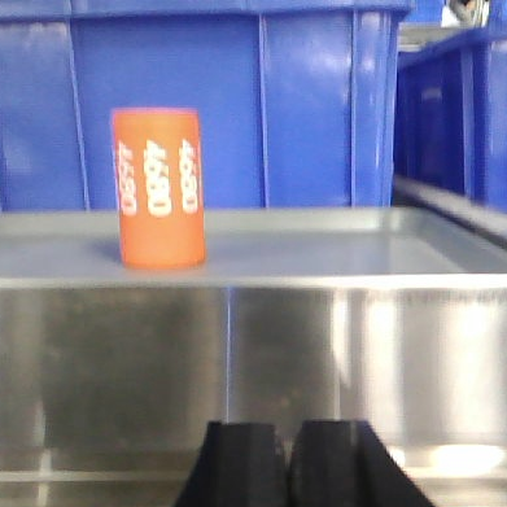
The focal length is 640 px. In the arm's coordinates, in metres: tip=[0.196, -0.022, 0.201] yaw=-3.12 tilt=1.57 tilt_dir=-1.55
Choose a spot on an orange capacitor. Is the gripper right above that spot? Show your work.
Orange capacitor: pixel (156, 139)
Spot straight below the gripper: (282, 449)
Gap right in the image ~ -0.060 m
Gap up in the image ~ 0.230 m
Image right, in the arm's axes = (cos(yaw), sin(yaw)) = (cos(-3.12), sin(-3.12)) = (-1.000, -0.022)
Image up, in the arm's axes = (-sin(yaw), cos(yaw)) = (0.022, -1.000)
Move = gap right * image right + gap up * image up = -0.060 * (-1.000, -0.022) + 0.230 * (0.022, -1.000) = (0.065, -0.229) m
New position = tip + move = (0.196, -0.022) + (0.065, -0.229) = (0.261, -0.251) m
Distance to move = sqrt(0.065**2 + (-0.229)**2) = 0.238 m
Lined up (within 0.02 m)? 0.238 >= 0.02, so no
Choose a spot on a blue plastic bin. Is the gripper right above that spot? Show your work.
Blue plastic bin: pixel (288, 81)
Spot straight below the gripper: (282, 449)
Gap right in the image ~ 0.010 m
Gap up in the image ~ 0.396 m
Image right, in the arm's axes = (cos(yaw), sin(yaw)) = (cos(-3.12), sin(-3.12)) = (-1.000, -0.022)
Image up, in the arm's axes = (-sin(yaw), cos(yaw)) = (0.022, -1.000)
Move = gap right * image right + gap up * image up = 0.010 * (-1.000, -0.022) + 0.396 * (0.022, -1.000) = (-0.001, -0.396) m
New position = tip + move = (0.196, -0.022) + (-0.001, -0.396) = (0.195, -0.418) m
Distance to move = sqrt((-0.001)**2 + (-0.396)**2) = 0.396 m
Lined up (within 0.02 m)? 0.396 >= 0.02, so no
